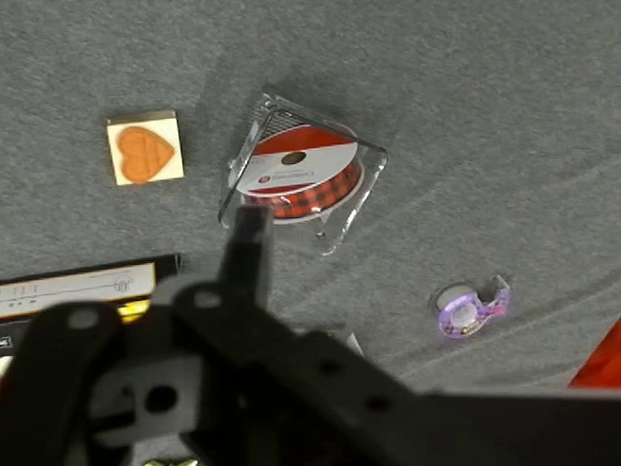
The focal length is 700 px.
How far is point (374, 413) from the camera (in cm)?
8.4
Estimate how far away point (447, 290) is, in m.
0.706
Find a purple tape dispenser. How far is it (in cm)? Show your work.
Location: (461, 311)
Opposite edges: (470, 283), (478, 329)
Size in pixels = √((478 - 470)² + (329 - 283)²) = 47 px
Actual size ≈ 5.1 cm
Distance from the camera = focal length · actual size / size in pixels = 700 · 5.1 / 47 = 76.0 cm
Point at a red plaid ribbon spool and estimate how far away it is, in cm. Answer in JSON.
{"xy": [303, 167], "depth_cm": 50.6}
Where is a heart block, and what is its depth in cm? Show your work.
Location: (144, 155)
Opposite edges: (110, 154), (181, 142)
Size in pixels = √((181 - 110)² + (154 - 142)²) = 72 px
Actual size ≈ 5.2 cm
Distance from the camera = focal length · actual size / size in pixels = 700 · 5.2 / 72 = 50.6 cm
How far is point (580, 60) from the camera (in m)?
0.619
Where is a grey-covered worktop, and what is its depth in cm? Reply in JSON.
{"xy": [534, 5], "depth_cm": 58.1}
